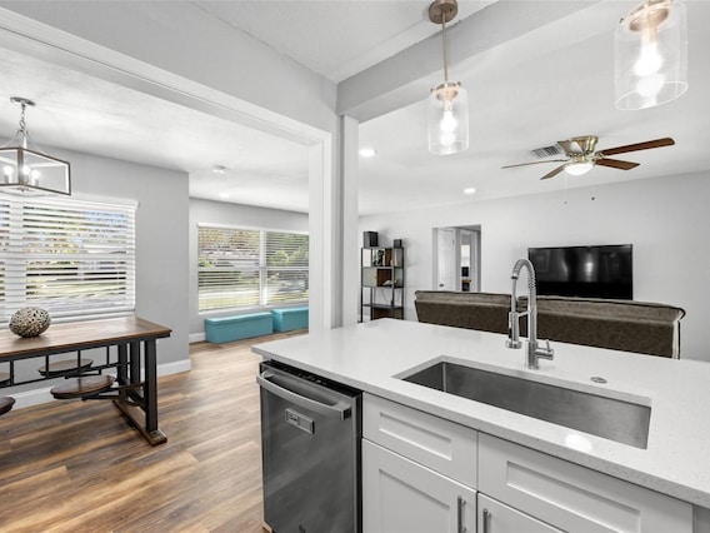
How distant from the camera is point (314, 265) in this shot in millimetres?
2099

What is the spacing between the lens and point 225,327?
5552mm

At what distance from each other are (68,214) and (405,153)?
3.42m

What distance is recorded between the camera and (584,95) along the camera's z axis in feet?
7.62

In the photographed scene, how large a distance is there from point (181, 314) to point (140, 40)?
11.0 ft

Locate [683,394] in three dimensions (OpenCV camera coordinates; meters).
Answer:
(0.99, 0.39, 1.02)

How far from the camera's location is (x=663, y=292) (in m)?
4.49

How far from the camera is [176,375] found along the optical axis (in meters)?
3.93

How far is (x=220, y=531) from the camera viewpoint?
5.48 feet

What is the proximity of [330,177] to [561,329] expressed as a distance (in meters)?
2.53

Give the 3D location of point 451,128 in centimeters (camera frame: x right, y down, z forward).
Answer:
(39, -55, 137)

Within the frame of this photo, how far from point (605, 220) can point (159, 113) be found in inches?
222

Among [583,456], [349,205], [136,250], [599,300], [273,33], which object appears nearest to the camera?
[583,456]

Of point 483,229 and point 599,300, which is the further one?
point 483,229

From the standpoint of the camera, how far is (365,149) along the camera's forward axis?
11.1 feet

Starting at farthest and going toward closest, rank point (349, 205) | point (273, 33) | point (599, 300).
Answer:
point (599, 300), point (349, 205), point (273, 33)

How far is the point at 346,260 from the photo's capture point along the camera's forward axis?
2.10m

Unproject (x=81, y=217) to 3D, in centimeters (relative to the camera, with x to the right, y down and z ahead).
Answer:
(-276, -50, 350)

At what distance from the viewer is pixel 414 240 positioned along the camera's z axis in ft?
23.4

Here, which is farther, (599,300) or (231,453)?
(599,300)

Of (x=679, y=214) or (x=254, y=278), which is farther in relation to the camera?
(x=254, y=278)

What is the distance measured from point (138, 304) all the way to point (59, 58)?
10.3 ft

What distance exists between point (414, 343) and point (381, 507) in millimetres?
709
